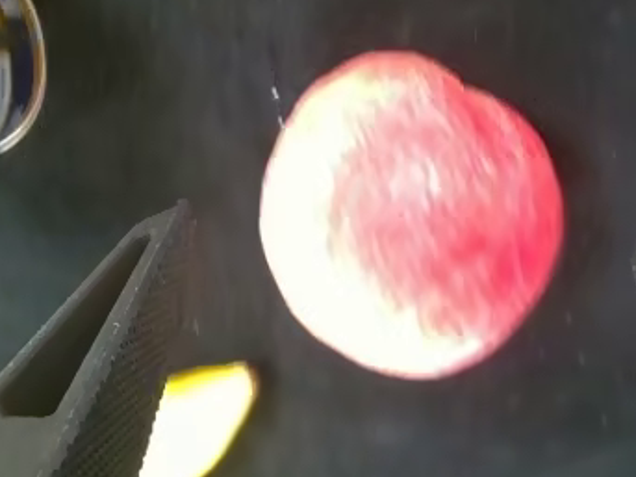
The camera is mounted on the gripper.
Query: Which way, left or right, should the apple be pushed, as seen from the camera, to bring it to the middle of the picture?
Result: Left.
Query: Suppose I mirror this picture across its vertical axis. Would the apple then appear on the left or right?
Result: Left.
